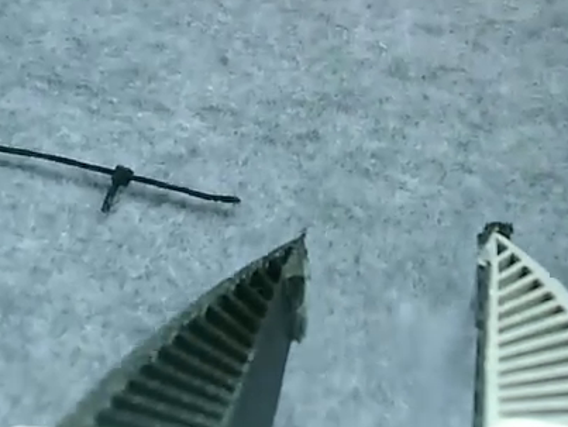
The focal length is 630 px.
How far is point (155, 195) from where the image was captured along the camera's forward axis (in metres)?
0.181

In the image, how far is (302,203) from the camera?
0.177m

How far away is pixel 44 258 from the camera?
175 mm

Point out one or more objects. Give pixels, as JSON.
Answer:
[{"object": "thin black cable", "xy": [55, 158]}]

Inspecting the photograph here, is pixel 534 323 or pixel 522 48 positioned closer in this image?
pixel 534 323

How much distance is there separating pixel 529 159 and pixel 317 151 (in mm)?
61

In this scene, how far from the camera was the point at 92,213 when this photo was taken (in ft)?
0.590

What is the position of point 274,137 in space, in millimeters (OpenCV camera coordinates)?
(-3, -22, 187)

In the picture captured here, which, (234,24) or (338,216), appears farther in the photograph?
(234,24)

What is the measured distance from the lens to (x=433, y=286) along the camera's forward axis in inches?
6.46

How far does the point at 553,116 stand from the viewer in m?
0.184

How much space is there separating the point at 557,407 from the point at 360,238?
89mm

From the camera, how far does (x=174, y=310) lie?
0.166 metres

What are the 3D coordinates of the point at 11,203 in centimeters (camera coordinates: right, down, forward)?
(-7.5, -0.3, 18.3)

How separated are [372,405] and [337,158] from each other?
2.66 inches

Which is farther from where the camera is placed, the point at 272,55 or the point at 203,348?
the point at 272,55

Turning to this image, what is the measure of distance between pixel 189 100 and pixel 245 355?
109mm

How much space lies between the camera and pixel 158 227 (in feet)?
0.580
